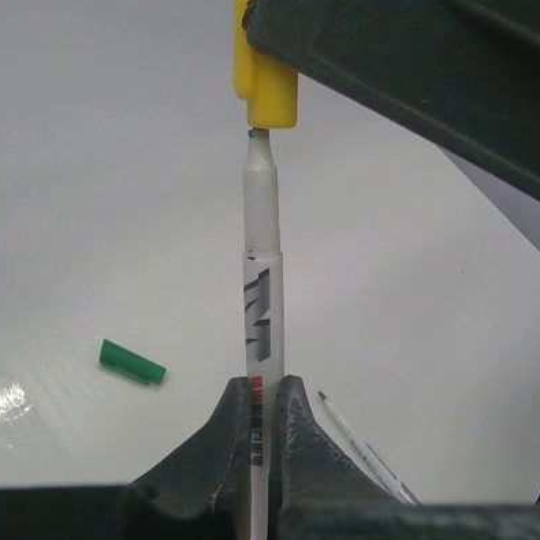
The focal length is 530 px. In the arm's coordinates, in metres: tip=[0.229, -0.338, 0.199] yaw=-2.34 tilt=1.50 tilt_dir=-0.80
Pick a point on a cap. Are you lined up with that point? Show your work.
Cap: at (267, 69)
Where the gripper would land if lowered vertically: (268, 389)
Error right in the image: about -0.028 m
Error up in the image: about 0.037 m
Image right, in the arm's axes = (cos(yaw), sin(yaw)) = (cos(-2.34), sin(-2.34)) = (-0.696, -0.718)
Image up, in the arm's axes = (-sin(yaw), cos(yaw)) = (0.718, -0.696)
Move = error right * image right + error up * image up = -0.028 * (-0.696, -0.718) + 0.037 * (0.718, -0.696) = (0.046, -0.006) m
New position = tip + move = (0.229, -0.338) + (0.046, -0.006) = (0.275, -0.344) m
Distance to move = sqrt(0.046^2 + (-0.006)^2) = 0.046 m
Lined up (within 0.02 m)? 0.046 >= 0.02, so no
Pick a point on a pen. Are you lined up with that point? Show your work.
Pen: at (260, 309)
Where the gripper would land if lowered vertically: (268, 389)
Error right in the image: about -0.011 m
Error up in the image: about 0.007 m
Image right, in the arm's axes = (cos(yaw), sin(yaw)) = (cos(-2.34), sin(-2.34)) = (-0.696, -0.718)
Image up, in the arm's axes = (-sin(yaw), cos(yaw)) = (0.718, -0.696)
Move = error right * image right + error up * image up = -0.011 * (-0.696, -0.718) + 0.007 * (0.718, -0.696) = (0.013, 0.003) m
New position = tip + move = (0.229, -0.338) + (0.013, 0.003) = (0.242, -0.335) m
Distance to move = sqrt(0.013^2 + 0.003^2) = 0.013 m
Lined up (within 0.02 m)? 0.013 < 0.02, so yes
